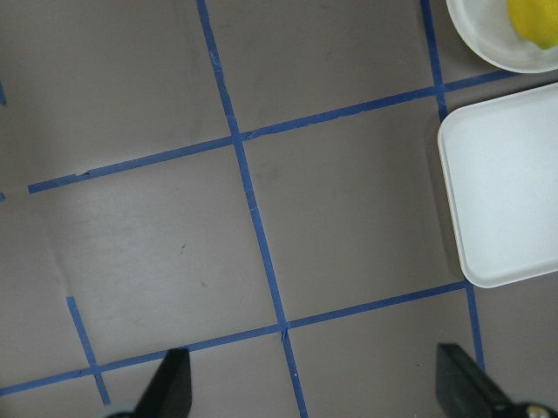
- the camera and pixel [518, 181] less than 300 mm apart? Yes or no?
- no
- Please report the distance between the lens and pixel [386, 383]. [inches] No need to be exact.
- approx. 21 in
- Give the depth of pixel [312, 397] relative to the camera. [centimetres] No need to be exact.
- approx. 53 cm
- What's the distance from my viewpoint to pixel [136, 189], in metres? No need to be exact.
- approx. 0.48 m
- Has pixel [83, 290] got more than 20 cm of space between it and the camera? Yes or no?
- yes
